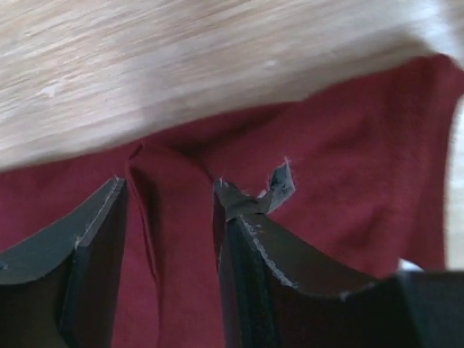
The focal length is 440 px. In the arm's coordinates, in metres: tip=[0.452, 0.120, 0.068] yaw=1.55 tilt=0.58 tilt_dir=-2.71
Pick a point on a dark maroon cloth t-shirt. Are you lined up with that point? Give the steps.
Dark maroon cloth t-shirt: at (363, 143)
Spot straight below the gripper: (198, 144)
Gap right in the picture: about 0.065 m
Gap up in the picture: about 0.009 m
Picture right, in the arm's axes = (cos(yaw), sin(yaw)) = (cos(1.55), sin(1.55)) = (0.021, 1.000)
Picture up, in the arm's axes = (-sin(yaw), cos(yaw)) = (-1.000, 0.021)
Move = gap right * picture right + gap up * picture up = 0.065 * (0.021, 1.000) + 0.009 * (-1.000, 0.021) = (-0.008, 0.065) m
Target = tip + move = (0.452, 0.120) + (-0.008, 0.065) = (0.444, 0.185) m
Distance to move = sqrt((-0.008)^2 + 0.065^2) = 0.065 m
Lined up (within 0.02 m)? 0.065 >= 0.02, so no
